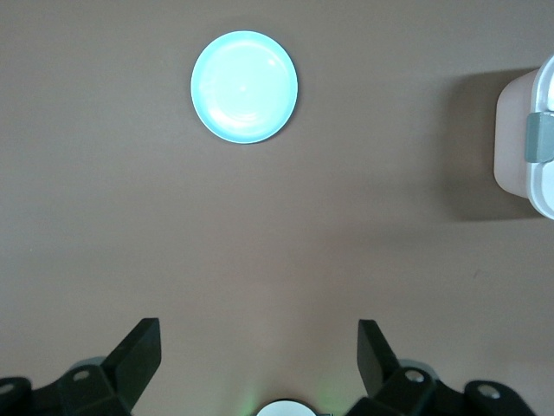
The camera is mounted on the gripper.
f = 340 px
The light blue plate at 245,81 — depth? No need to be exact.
From the lens, the light blue plate at 245,81 is about 58 cm away.
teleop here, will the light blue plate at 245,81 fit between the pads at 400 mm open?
Yes.
